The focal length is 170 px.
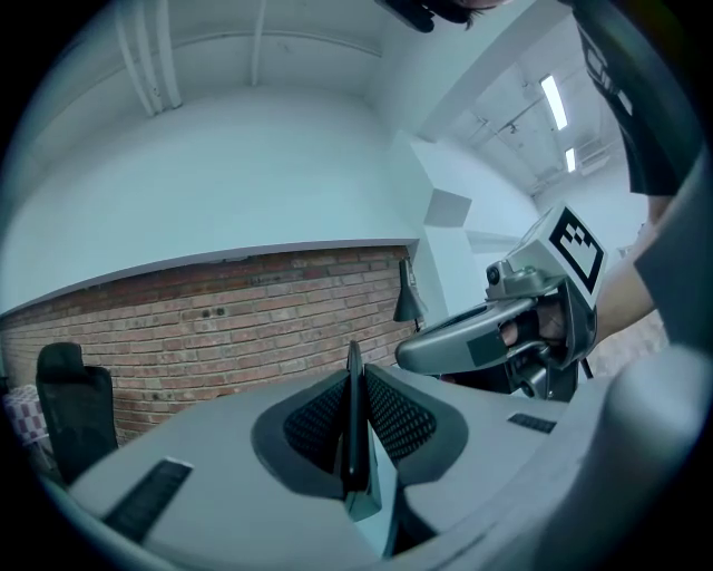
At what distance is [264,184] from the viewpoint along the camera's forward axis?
2.146ft

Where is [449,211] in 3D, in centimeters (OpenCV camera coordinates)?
(56.1, -42.7, 89.0)

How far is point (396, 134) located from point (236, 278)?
50.09 inches

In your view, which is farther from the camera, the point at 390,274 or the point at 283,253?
the point at 390,274

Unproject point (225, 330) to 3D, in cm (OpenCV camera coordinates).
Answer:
(-55.5, 20.6, 59.1)

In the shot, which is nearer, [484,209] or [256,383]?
[256,383]

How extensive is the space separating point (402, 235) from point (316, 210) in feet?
1.539

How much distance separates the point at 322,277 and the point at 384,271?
1.170 feet

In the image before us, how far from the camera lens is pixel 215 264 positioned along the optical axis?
62.5 cm

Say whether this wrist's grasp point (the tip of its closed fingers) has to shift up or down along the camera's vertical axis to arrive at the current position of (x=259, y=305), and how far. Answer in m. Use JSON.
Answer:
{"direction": "down", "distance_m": 0.047}

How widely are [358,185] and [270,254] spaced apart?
1.943ft

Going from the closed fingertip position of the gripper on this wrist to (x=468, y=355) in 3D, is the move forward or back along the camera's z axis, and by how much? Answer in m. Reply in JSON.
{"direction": "back", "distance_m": 0.019}

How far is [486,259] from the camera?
4.635 ft

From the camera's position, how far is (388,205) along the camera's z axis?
0.899m

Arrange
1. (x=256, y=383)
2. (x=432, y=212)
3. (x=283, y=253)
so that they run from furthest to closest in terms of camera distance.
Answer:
(x=432, y=212), (x=283, y=253), (x=256, y=383)

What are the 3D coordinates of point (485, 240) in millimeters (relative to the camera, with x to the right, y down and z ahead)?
(1309, -426, 1433)

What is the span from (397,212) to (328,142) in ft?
2.049

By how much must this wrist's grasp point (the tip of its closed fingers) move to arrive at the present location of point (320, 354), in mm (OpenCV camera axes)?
(-172, 273, 606)

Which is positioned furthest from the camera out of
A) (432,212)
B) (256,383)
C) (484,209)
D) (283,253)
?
(484,209)

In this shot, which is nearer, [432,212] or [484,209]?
[432,212]

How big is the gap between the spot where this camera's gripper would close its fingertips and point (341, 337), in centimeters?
69.6

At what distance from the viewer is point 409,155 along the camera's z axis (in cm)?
83.0

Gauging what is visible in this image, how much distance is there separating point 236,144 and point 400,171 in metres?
0.966

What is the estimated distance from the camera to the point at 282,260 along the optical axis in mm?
748

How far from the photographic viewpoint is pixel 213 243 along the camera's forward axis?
52.7 cm

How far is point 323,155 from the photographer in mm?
816

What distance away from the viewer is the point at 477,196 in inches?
57.40
